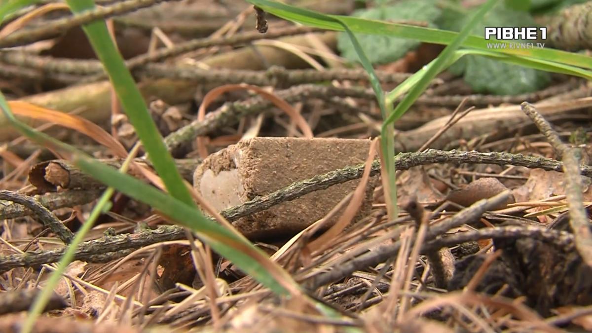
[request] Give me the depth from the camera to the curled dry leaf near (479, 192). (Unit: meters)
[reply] 0.395 meters.
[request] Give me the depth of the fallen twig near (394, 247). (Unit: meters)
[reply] 0.298 meters.
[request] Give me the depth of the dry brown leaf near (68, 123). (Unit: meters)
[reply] 0.325 meters.
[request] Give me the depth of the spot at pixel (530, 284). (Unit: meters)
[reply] 0.295 meters.
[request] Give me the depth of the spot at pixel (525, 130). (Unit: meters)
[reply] 0.502 meters.
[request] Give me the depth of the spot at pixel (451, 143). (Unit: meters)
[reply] 0.492 meters.
